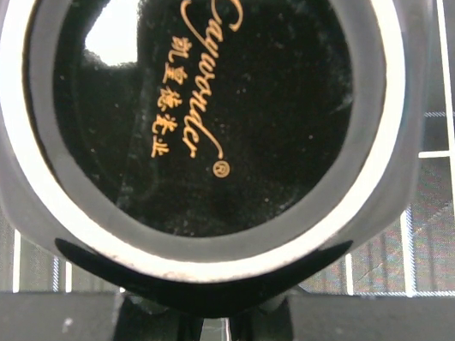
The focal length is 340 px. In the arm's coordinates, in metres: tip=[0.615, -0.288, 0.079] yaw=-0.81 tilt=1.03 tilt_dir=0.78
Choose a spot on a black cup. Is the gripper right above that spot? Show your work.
Black cup: at (205, 119)
Spot straight below the gripper: (215, 239)
Error right in the picture ~ 0.001 m
Error up in the picture ~ 0.024 m
Picture right, in the arm's axes = (cos(yaw), sin(yaw)) = (cos(-0.81), sin(-0.81)) = (0.689, -0.724)
Picture up, in the arm's axes = (-sin(yaw), cos(yaw)) = (0.724, 0.689)
Move = error right * picture right + error up * picture up = 0.001 * (0.689, -0.724) + 0.024 * (0.724, 0.689) = (0.018, 0.016) m
New position = tip + move = (0.615, -0.288) + (0.018, 0.016) = (0.633, -0.272) m
Length of the move = sqrt(0.018**2 + 0.016**2) = 0.024 m
Lined up (within 0.02 m)? 0.024 >= 0.02, so no
